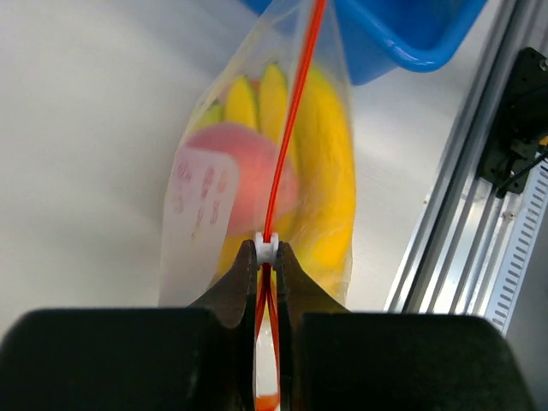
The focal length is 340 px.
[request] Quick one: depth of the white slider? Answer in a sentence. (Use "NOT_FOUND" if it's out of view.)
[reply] The white slider appears at a camera distance of 13.5 centimetres.
